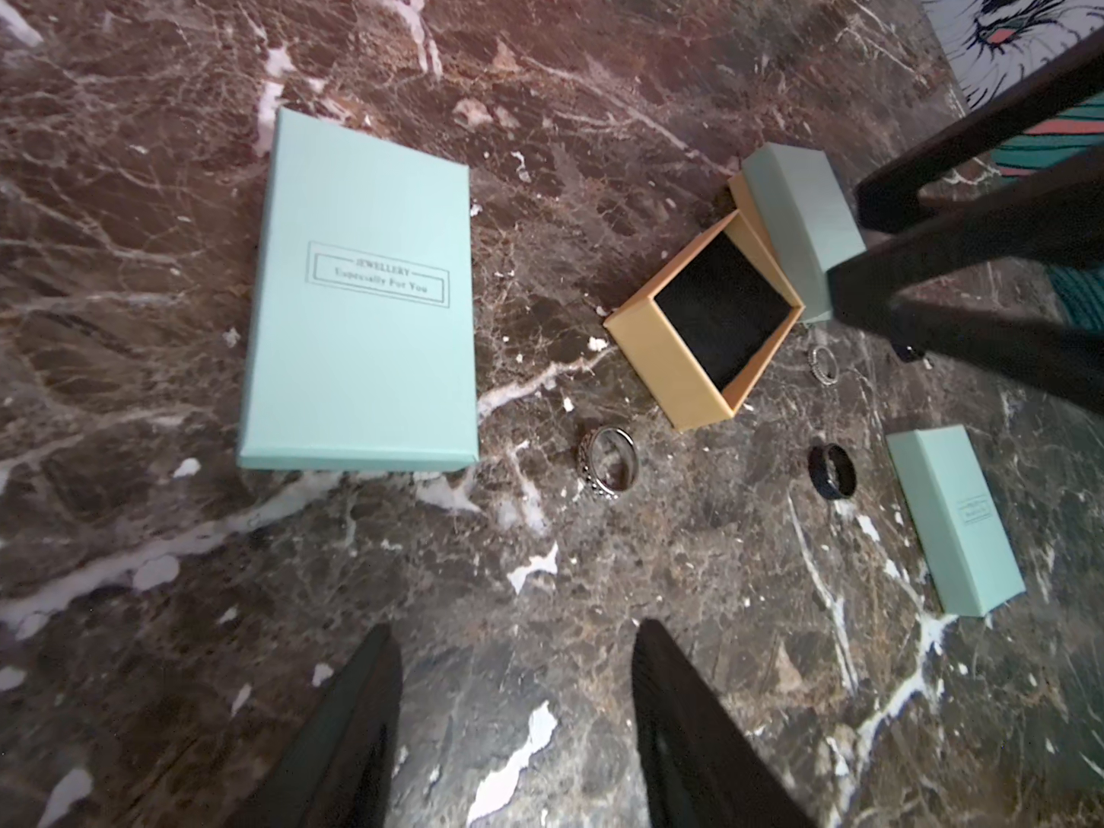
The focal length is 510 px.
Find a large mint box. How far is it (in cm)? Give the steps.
Pixel: (360, 293)
Edges: (356, 471), (388, 141)
Apparent size = sqrt((388 - 356)**2 + (471 - 141)**2) = 332 px
Actual size ~ 8.1 cm
Distance = focal length * actual size / apparent size = 510 * 8.1 / 332 = 12.4 cm
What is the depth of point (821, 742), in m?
0.184
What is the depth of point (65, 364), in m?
0.113
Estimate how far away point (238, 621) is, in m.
0.114
